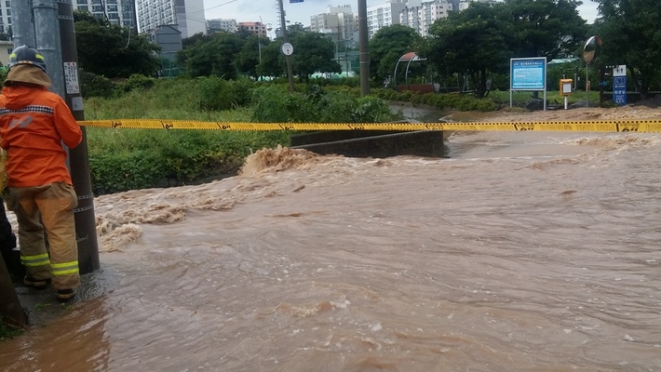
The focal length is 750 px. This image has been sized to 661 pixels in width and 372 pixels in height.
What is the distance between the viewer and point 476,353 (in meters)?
4.42

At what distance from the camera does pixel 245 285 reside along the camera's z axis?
614 cm

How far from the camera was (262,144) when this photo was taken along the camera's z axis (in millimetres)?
15237

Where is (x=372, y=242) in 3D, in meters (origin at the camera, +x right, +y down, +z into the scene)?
(0.43, 0.58, 7.62)

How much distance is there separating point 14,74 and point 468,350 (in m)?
3.59

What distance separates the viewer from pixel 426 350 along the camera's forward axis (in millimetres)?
4469

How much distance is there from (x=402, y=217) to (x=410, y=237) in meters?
1.19

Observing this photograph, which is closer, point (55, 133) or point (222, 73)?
point (55, 133)

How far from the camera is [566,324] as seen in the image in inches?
193

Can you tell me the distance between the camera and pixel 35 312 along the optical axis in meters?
5.35

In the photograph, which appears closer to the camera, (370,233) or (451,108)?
(370,233)

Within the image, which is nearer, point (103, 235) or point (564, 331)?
point (564, 331)

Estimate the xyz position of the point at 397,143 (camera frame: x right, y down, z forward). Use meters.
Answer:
(1.34, -0.85, 15.02)

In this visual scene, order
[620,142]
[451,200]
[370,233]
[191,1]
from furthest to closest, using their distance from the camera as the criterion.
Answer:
[191,1] → [620,142] → [451,200] → [370,233]

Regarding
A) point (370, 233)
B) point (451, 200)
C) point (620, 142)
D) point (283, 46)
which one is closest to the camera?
point (370, 233)

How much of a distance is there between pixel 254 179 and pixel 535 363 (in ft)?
29.6

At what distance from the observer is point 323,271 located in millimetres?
6472

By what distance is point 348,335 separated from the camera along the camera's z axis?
476cm

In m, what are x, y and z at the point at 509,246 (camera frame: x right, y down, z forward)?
(1.75, 0.60, 7.24)

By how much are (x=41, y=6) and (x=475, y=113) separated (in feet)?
76.4

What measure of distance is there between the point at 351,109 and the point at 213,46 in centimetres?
4033

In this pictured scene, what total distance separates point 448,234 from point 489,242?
1.73 feet

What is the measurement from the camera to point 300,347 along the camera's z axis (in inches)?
181
